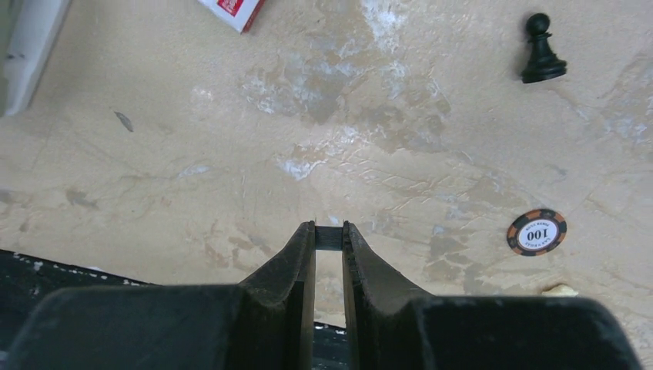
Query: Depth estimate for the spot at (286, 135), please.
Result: It's roughly 0.210 meters from the lens.
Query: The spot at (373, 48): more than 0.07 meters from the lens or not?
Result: Yes.
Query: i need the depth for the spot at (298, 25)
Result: 0.179 meters from the camera.
